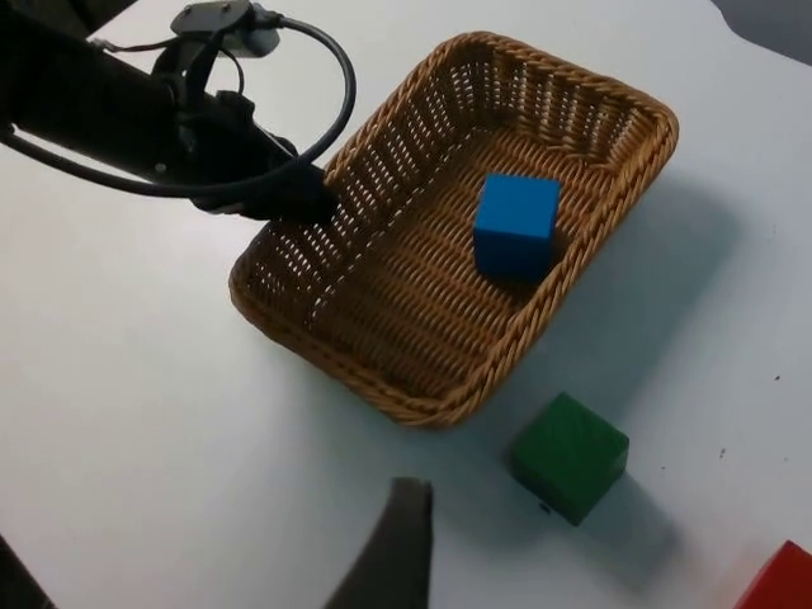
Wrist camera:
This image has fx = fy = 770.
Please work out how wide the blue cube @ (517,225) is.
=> 5.2 cm
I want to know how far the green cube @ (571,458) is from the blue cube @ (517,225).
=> 16.0 cm
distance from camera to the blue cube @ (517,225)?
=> 50.9 cm
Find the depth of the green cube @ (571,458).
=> 43.8 cm
